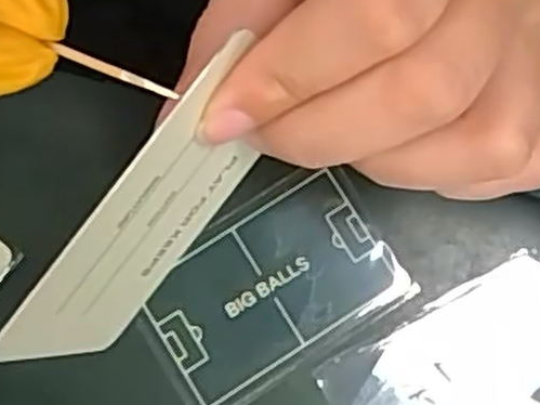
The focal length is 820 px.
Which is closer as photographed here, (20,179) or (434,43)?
(434,43)

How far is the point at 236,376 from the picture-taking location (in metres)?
0.283

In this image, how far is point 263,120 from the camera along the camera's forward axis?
0.551 ft

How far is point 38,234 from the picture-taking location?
28.8 cm

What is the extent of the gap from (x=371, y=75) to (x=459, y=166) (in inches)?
1.20

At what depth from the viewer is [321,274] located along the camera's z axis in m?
0.287

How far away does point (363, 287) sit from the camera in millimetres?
287

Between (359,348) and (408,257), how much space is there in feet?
0.117

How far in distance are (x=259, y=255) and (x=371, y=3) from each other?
155 mm

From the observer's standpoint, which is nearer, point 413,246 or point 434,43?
point 434,43

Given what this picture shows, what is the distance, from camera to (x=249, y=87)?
0.163m

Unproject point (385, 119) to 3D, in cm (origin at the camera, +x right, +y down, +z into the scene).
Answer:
(2.2, -1.6, 15.6)

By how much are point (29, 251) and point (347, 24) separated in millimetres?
178

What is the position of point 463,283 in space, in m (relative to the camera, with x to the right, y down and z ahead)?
(0.067, 0.028, 0.285)

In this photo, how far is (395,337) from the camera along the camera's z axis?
0.935 feet

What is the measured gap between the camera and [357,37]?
14.7 cm

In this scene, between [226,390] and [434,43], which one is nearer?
[434,43]

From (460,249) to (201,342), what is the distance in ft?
0.312

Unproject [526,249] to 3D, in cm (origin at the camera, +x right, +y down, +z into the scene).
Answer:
(8.9, 1.6, 28.4)

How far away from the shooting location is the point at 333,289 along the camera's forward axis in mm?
287

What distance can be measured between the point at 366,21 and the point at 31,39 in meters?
0.066
